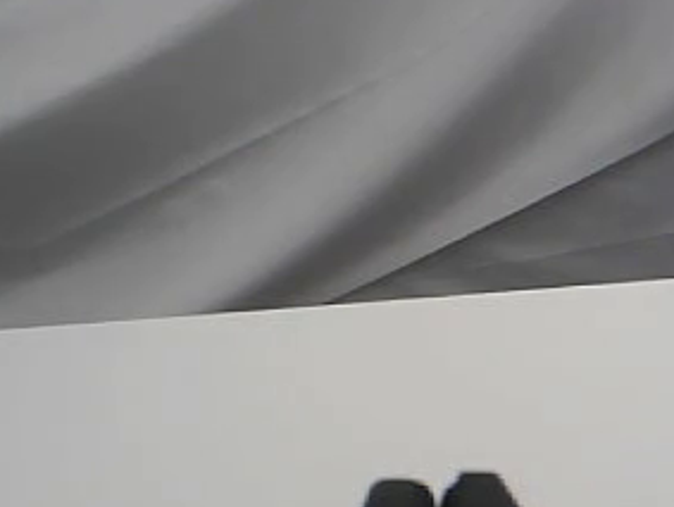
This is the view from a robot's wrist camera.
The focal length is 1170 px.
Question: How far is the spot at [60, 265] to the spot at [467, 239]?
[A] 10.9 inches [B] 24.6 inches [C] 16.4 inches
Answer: C

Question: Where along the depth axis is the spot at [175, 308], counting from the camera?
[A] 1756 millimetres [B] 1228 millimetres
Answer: B

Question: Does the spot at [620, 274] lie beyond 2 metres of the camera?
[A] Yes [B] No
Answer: B

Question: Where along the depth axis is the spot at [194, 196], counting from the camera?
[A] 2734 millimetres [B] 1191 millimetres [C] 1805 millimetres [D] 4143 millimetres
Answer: B

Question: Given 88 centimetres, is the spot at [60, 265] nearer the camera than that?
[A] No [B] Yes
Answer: A

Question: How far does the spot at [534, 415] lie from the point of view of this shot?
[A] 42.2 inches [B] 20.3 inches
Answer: B

